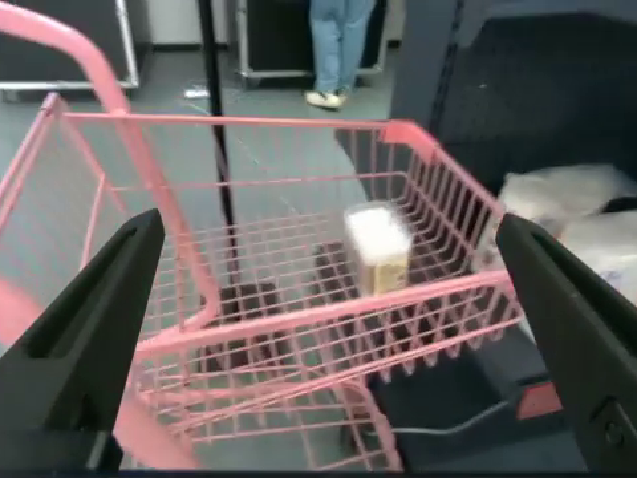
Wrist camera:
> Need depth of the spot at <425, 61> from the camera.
~23.9 in
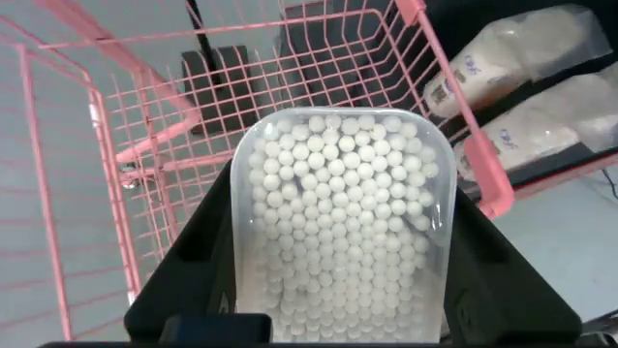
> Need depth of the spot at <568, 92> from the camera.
~15.4 in
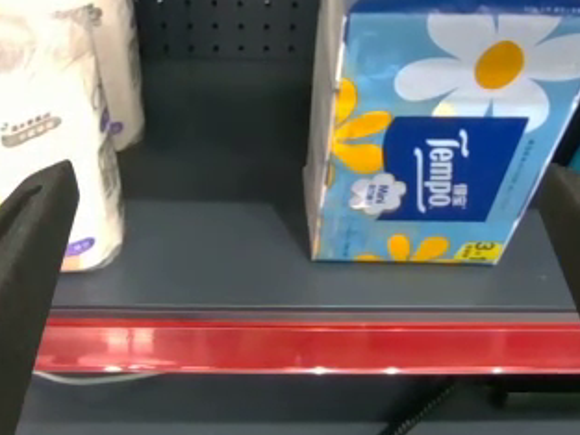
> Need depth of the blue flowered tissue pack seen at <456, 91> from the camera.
~12.6 in
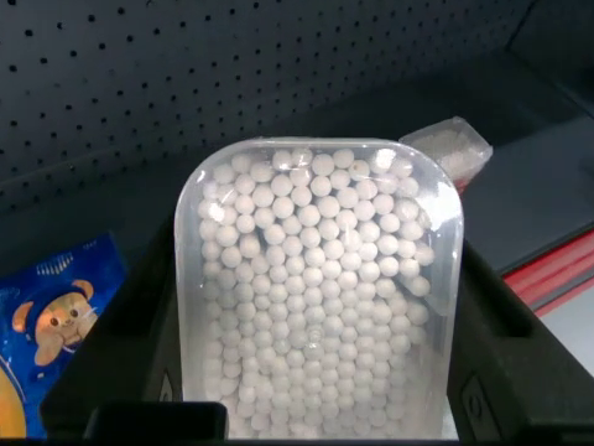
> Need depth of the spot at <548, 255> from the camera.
~17.3 in
